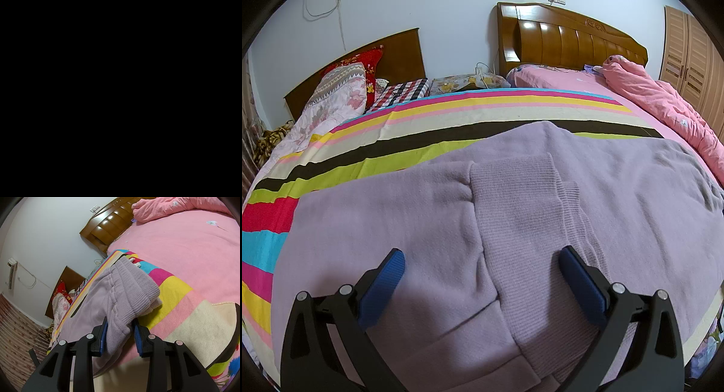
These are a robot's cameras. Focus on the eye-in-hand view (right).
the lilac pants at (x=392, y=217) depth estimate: 11.8 cm
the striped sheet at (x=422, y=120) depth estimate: 27.4 cm
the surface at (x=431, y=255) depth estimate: 10.2 cm
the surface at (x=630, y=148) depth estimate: 18.5 cm
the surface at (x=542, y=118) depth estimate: 25.9 cm
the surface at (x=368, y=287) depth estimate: 6.7 cm
